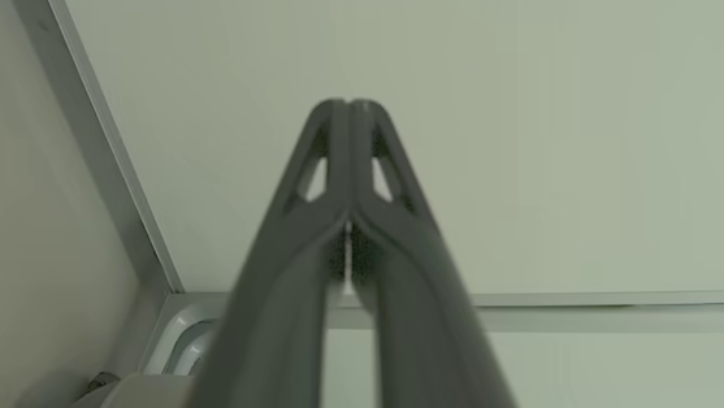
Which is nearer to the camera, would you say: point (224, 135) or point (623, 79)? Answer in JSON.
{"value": "point (623, 79)"}
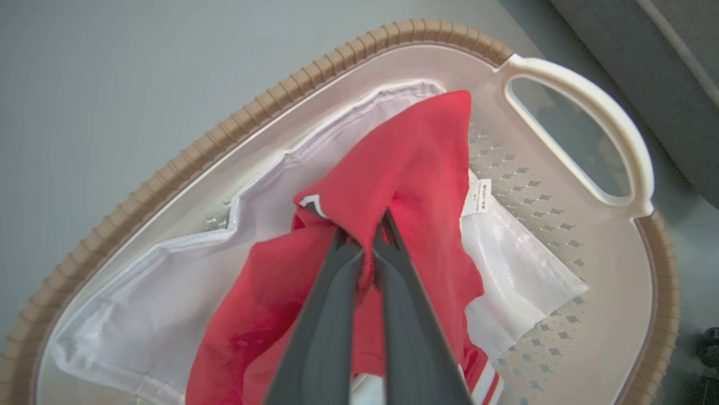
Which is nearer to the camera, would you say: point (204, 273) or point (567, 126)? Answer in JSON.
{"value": "point (204, 273)"}
